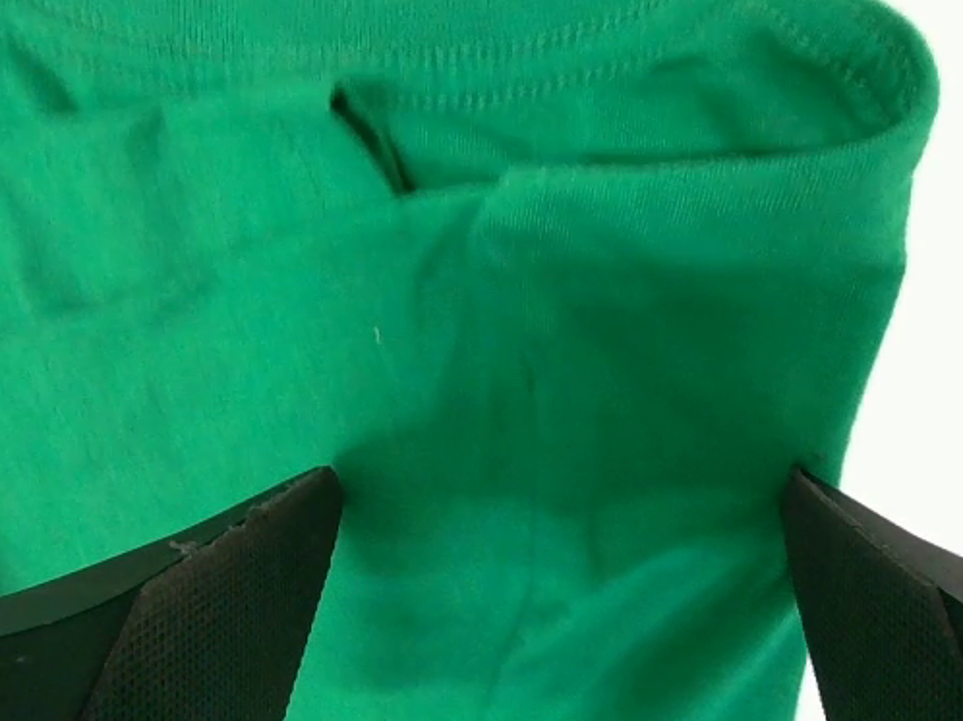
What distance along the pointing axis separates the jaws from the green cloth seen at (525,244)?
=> 27 millimeters
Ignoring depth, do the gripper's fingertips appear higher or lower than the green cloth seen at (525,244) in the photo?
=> lower
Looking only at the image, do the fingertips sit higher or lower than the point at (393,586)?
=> higher
